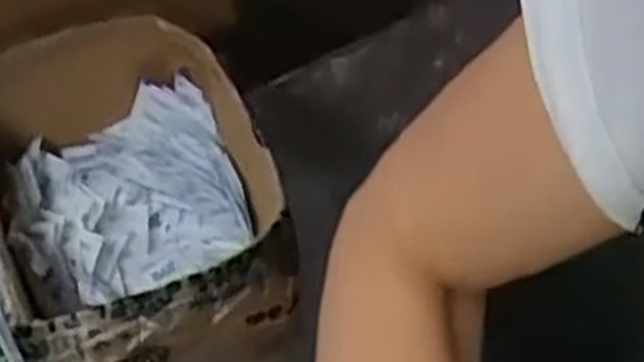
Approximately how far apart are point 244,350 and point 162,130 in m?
0.17

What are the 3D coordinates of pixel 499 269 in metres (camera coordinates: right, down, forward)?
(0.064, 0.032, 0.348)

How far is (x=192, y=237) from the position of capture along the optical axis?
0.65 meters

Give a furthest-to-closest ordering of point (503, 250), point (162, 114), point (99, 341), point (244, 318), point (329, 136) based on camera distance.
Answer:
1. point (329, 136)
2. point (162, 114)
3. point (244, 318)
4. point (99, 341)
5. point (503, 250)

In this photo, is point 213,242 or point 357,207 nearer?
point 357,207

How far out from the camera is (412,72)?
1.00 meters

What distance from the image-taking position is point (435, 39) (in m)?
0.99

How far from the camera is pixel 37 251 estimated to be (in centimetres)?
61.2

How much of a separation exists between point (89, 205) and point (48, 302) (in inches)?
2.85

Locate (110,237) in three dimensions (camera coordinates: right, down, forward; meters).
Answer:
(-0.136, 0.036, 0.637)

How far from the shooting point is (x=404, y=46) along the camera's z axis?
1.00 metres

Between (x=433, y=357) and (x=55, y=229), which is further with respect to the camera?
(x=55, y=229)

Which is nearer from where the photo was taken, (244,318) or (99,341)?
(99,341)

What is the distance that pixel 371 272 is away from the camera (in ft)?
1.22

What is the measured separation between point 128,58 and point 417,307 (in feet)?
1.31

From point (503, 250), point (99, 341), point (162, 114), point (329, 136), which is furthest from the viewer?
point (329, 136)

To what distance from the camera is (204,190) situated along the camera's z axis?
0.65 m

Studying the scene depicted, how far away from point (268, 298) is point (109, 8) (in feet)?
1.26

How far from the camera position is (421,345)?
36.8cm

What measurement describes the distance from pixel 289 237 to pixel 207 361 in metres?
0.10

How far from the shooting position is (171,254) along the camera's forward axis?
0.64 meters

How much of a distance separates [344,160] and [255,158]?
14.50 inches

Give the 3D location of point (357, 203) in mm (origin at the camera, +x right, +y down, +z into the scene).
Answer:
(14, 8, 373)
